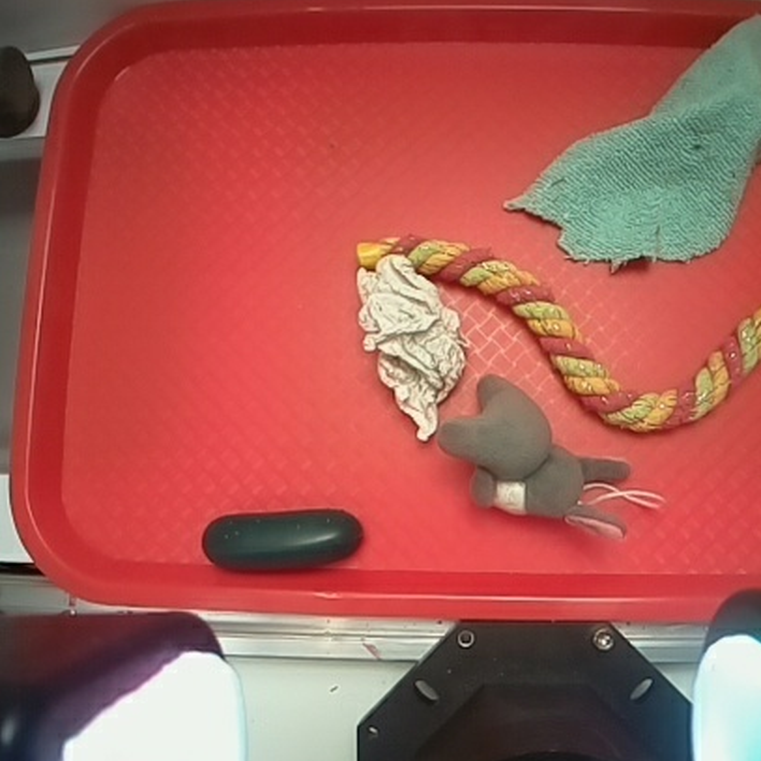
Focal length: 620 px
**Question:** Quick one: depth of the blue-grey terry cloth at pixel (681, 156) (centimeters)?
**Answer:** Approx. 28 cm

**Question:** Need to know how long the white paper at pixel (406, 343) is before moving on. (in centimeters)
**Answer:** Approx. 6 cm

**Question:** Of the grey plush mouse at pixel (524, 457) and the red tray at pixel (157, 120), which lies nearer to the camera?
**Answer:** The grey plush mouse

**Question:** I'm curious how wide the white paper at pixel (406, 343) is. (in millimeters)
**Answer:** Approx. 39 mm

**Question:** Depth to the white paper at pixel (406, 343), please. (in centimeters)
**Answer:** Approx. 26 cm

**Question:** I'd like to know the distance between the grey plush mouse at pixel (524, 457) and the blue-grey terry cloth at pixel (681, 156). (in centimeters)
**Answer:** Approx. 16 cm

